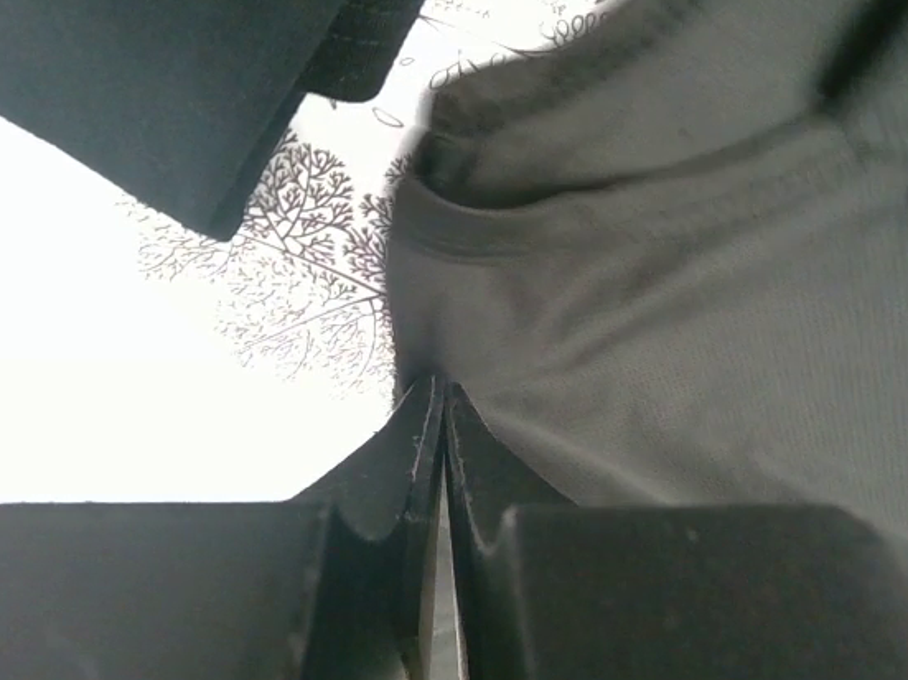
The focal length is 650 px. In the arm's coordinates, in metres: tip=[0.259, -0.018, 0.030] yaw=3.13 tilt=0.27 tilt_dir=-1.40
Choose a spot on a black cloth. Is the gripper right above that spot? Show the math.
Black cloth: pixel (159, 45)
Where the gripper would land: (442, 357)
Gap right in the picture ≈ -0.045 m
Gap up in the picture ≈ 0.077 m
Picture right, in the arm's axes = (cos(yaw), sin(yaw)) = (cos(3.13), sin(3.13)) = (-1.000, 0.012)
Picture up, in the arm's axes = (-sin(yaw), cos(yaw)) = (-0.012, -1.000)
Move = gap right × picture right + gap up × picture up = -0.045 × (-1.000, 0.012) + 0.077 × (-0.012, -1.000) = (0.044, -0.078) m
New position = tip + move = (0.259, -0.018) + (0.044, -0.078) = (0.303, -0.096) m
Distance to move = √(0.044² + (-0.078)²) = 0.090 m
Lined up (within 0.02 m)? 0.090 ≥ 0.02, so no
